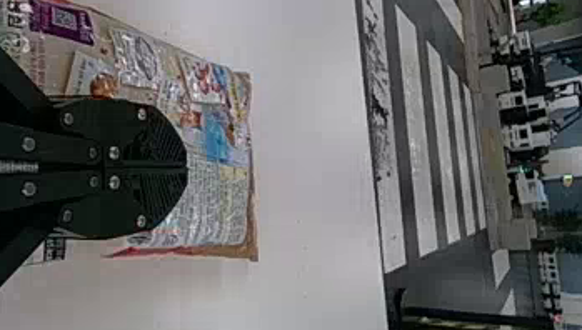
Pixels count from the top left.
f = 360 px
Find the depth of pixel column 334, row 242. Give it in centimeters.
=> Depth: 48.1 cm.
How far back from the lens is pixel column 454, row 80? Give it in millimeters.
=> 4898 mm.
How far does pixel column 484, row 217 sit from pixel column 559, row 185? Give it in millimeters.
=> I get 8423 mm.
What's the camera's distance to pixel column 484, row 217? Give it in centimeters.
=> Roughly 555.0 cm from the viewpoint.
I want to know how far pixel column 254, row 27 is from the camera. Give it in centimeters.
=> 40.6 cm, roughly.
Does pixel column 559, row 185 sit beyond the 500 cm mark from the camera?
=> yes
